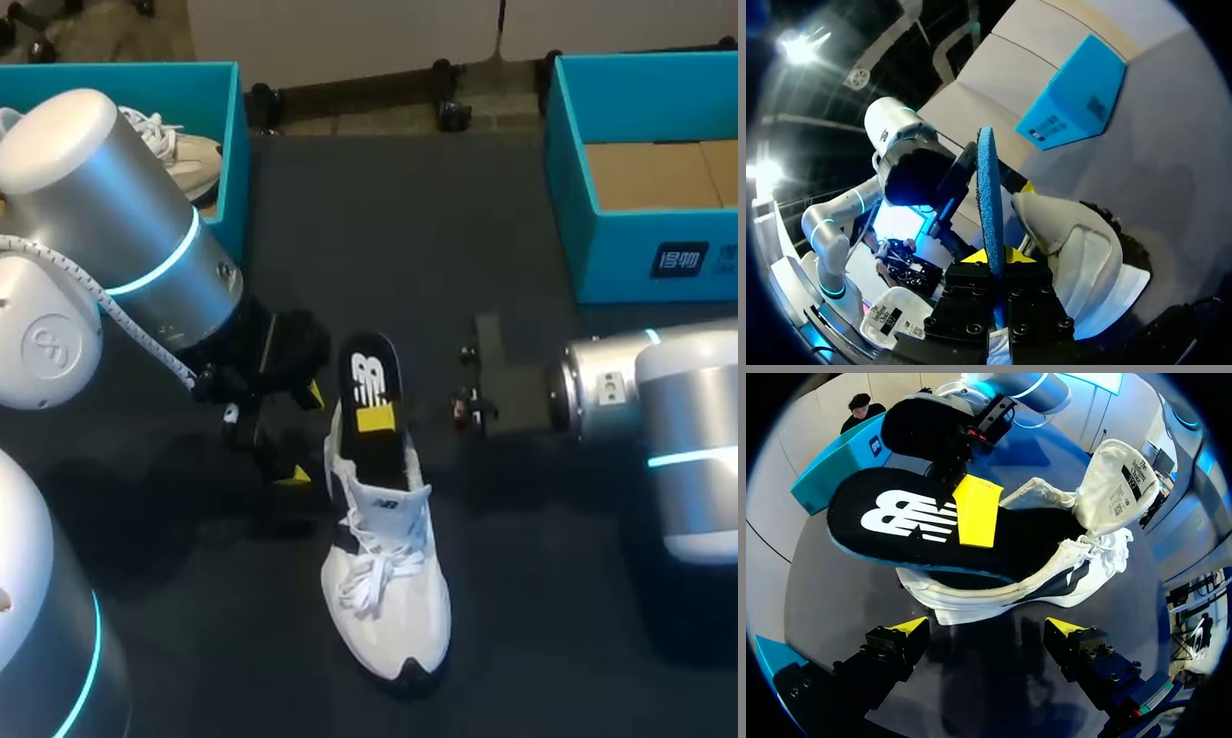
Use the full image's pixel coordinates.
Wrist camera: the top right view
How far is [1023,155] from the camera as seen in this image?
167.3 cm

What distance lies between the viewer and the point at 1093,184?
217 mm

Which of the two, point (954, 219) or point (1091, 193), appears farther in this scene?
point (954, 219)

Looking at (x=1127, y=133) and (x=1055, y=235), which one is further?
(x=1127, y=133)

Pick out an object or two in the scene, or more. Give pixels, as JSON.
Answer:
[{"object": "insole", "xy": [990, 191]}, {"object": "shoe", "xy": [1076, 246]}]

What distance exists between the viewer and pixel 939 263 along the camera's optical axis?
1.822 m

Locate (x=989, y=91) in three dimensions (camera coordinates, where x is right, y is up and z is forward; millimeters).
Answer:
(-121, 1130, 1654)

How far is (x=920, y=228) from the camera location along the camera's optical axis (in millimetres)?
1790

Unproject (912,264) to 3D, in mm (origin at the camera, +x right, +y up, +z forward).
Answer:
(-855, -752, 1259)

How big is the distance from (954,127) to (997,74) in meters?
0.834

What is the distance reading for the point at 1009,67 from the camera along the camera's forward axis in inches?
59.00

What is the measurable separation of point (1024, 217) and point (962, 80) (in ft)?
6.823

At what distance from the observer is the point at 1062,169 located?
0.354 m

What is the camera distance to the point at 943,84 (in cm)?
417.4

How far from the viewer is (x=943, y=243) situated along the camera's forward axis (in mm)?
181

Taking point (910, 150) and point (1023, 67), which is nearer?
point (910, 150)

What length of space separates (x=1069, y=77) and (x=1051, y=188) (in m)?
0.247

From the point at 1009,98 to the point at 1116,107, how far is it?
5.472ft
